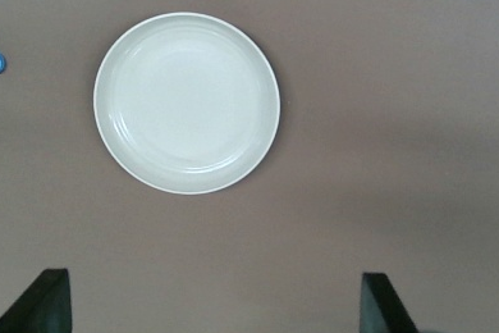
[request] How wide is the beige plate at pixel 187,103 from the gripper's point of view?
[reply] 20.2cm
